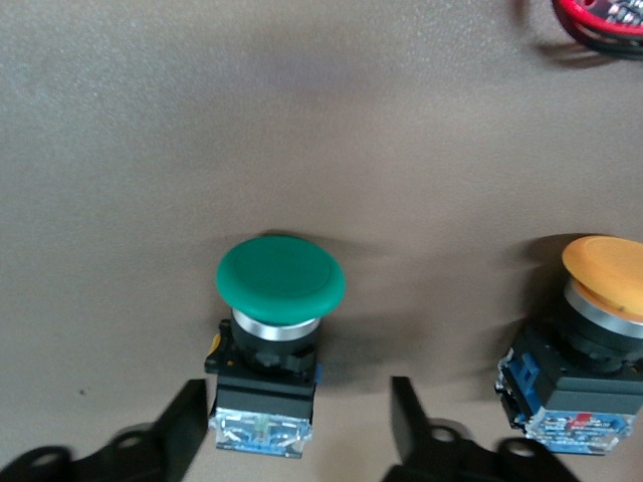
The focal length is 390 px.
In this picture, how far from the camera is the yellow button seen at (593, 342)? -> Around 12.3 cm
At what distance from the camera does pixel (98, 368) appear? -> Around 16.1 cm
Pixel (188, 301) is how far from the yellow button seen at (593, 342)? -> Around 13.9 cm
Is pixel (540, 72) more than 20 cm from where the picture was taken? (yes/no) -> No
From the camera, how far is pixel (603, 329)? -> Around 11.9 cm
depth from camera for pixel (188, 301) -> Around 14.5 cm
In the actual world, pixel (236, 368) is how far from pixel (540, 72)? -> Around 12.7 cm
Estimate depth: pixel (173, 279). -> Around 14.1 cm
